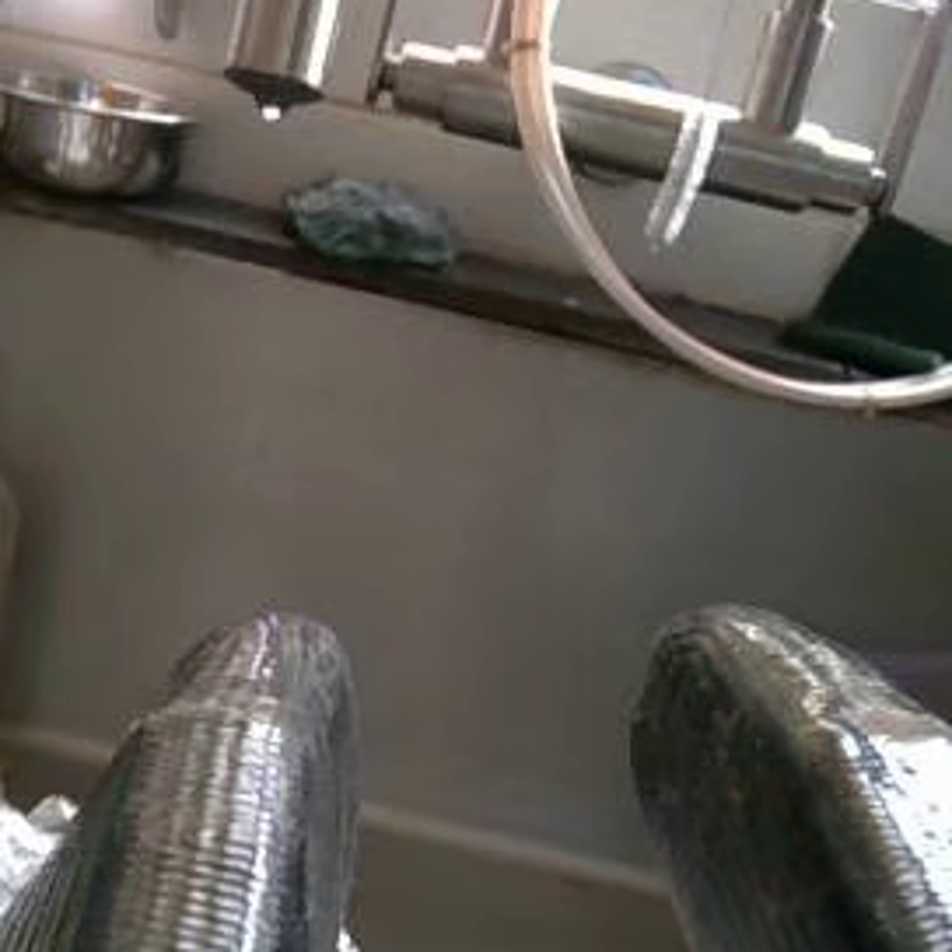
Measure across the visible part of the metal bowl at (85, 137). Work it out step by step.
Real size ~ 6.4 cm
Edge pixels: (4, 120), (175, 156)
Size in pixels = sqrt((175 - 4)**2 + (156 - 120)**2) = 175 px
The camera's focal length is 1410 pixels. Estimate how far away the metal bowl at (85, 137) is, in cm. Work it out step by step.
Depth = focal length * real size / size in pixels = 1410 * 6.4 / 175 = 51.6 cm
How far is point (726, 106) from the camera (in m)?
0.508
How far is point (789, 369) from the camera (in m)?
0.514
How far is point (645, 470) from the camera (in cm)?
53.9
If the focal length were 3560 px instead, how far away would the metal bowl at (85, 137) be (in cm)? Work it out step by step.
Depth = focal length * real size / size in pixels = 3560 * 6.4 / 175 = 130.2 cm
